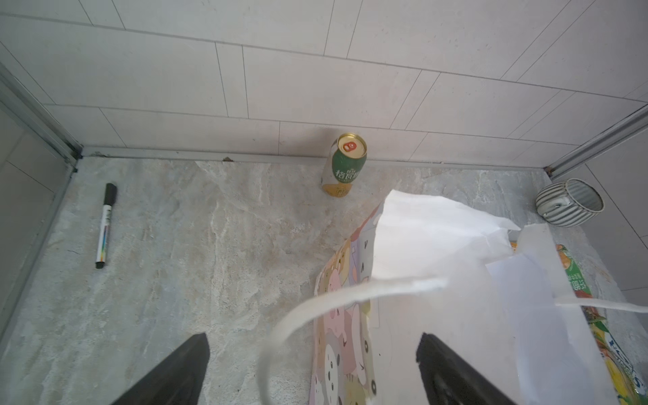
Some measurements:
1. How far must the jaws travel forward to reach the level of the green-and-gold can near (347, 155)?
About 0.316 metres.
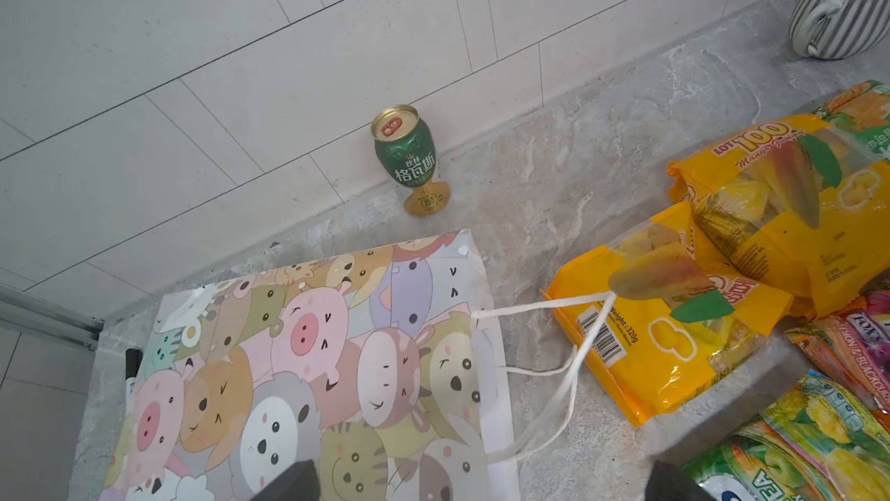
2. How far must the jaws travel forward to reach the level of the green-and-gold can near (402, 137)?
About 0.321 metres.
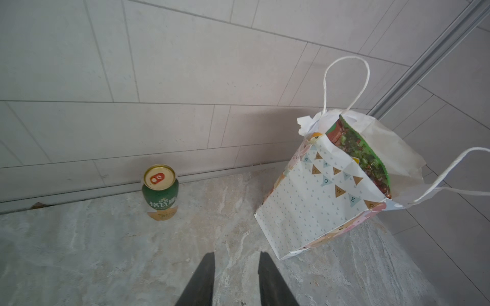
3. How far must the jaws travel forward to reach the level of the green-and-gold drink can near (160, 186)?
About 0.196 metres.
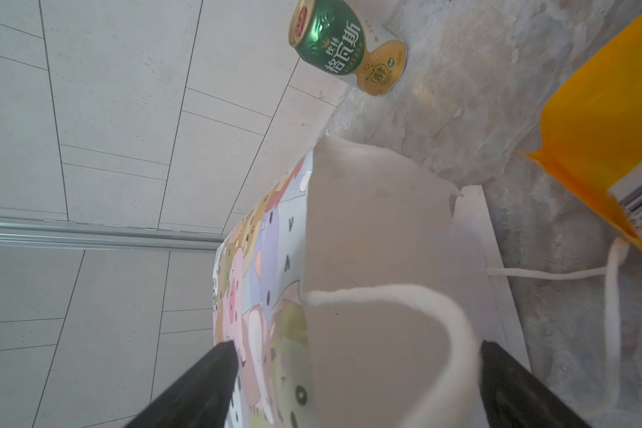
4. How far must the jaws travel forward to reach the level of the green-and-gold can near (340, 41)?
About 0.227 metres.
